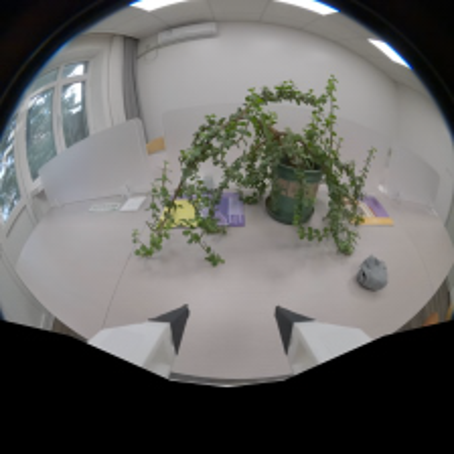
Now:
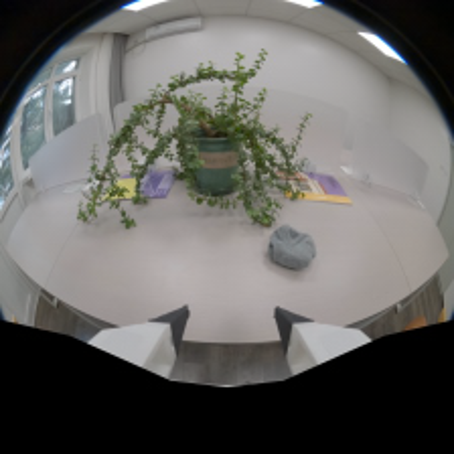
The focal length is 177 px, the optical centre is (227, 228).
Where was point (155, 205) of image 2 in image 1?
[234, 235]
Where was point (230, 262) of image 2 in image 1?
[333, 293]
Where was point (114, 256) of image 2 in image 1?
[210, 301]
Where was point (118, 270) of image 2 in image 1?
[223, 318]
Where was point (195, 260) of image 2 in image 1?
[305, 295]
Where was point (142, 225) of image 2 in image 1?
[232, 261]
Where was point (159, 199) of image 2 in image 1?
[237, 228]
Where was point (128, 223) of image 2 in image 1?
[215, 260]
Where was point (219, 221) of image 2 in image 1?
[310, 253]
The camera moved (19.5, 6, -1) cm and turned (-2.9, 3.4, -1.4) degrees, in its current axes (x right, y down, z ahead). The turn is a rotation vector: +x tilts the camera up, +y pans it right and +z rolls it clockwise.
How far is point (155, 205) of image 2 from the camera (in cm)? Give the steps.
Same point in image 1: (234, 235)
Lens distortion: too large to triangulate
Depth: about 46.5 cm
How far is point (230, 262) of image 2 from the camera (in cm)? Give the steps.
Same point in image 1: (333, 293)
Lens distortion: too large to triangulate
Depth: about 33.5 cm
